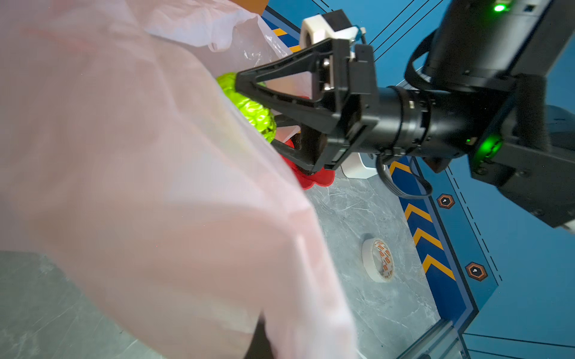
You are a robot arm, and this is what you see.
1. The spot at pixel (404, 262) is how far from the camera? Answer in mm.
573
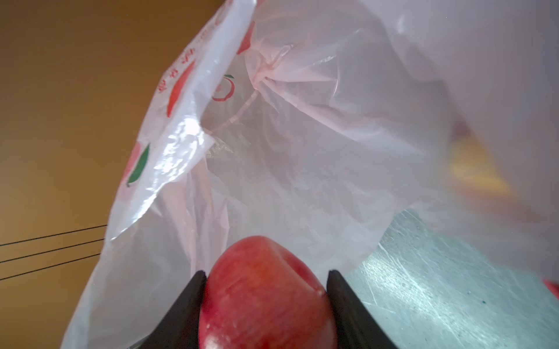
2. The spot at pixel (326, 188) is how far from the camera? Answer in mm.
293
